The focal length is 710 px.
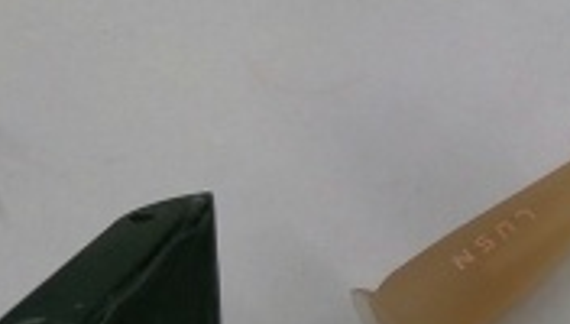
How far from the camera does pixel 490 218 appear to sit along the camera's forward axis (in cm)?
13.0

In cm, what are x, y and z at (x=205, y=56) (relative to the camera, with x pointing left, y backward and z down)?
(2.0, -19.3, -2.8)

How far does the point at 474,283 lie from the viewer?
12.2 centimetres

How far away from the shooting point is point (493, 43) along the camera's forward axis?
178 millimetres

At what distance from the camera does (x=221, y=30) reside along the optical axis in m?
0.199

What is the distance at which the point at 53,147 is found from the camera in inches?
7.15

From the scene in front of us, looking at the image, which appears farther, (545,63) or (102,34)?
(102,34)

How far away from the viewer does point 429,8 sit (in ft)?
0.625

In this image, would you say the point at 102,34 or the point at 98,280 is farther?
the point at 102,34

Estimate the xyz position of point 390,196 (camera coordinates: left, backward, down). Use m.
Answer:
(-0.024, -0.154, 0.007)

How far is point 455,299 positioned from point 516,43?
0.275 ft

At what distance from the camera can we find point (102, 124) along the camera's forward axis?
184mm

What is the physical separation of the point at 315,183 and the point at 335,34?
0.050m

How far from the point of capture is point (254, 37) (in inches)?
7.69

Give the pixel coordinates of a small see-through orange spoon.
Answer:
(561,228)

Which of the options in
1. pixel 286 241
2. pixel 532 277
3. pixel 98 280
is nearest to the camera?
pixel 98 280

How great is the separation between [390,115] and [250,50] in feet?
0.146

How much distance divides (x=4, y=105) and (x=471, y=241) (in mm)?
127
